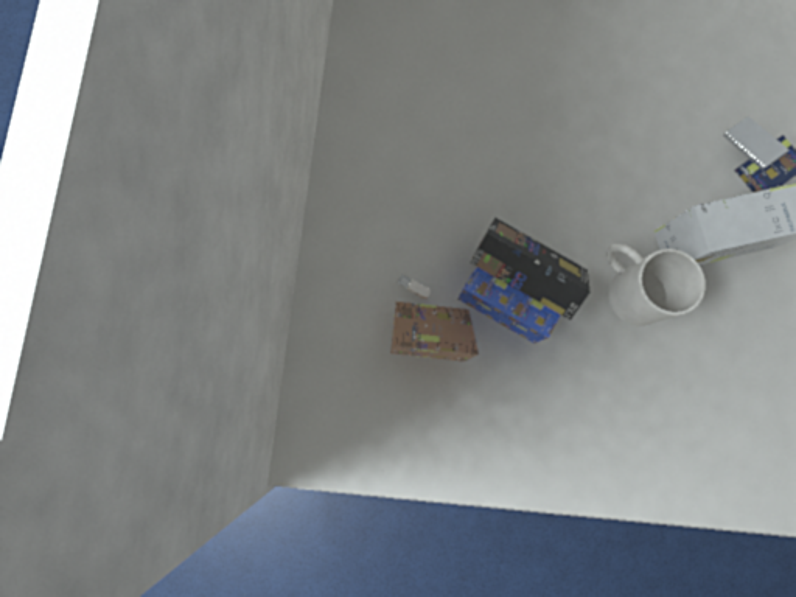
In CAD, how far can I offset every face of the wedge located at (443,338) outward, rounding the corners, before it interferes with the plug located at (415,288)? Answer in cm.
0.7 centimeters
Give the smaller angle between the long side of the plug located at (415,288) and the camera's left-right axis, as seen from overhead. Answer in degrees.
29 degrees
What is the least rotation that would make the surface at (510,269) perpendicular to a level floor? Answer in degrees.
55 degrees
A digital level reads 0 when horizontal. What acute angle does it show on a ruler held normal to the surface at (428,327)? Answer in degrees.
34 degrees
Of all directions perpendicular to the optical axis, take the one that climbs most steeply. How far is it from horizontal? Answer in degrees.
11 degrees
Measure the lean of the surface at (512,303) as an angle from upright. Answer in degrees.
89 degrees
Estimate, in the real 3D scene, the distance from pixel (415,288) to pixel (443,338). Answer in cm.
10.1 centimeters
